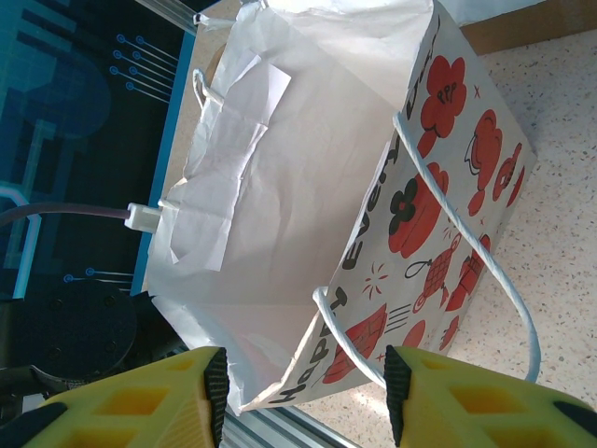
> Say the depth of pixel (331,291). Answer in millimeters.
153 millimeters
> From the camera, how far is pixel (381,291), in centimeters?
20.4 centimeters
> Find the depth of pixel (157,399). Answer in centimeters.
6.9 centimeters
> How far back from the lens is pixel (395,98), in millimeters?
314 millimeters
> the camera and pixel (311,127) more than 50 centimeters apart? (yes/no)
No
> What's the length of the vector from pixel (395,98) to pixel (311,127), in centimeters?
8.1 centimeters
